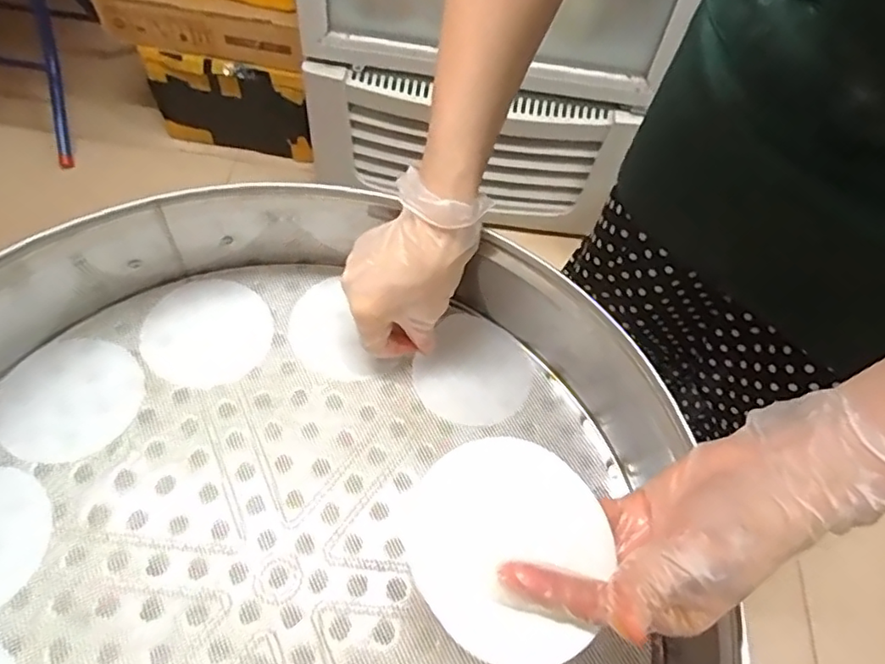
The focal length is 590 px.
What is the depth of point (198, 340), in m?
0.47
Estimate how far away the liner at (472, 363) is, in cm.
47.4
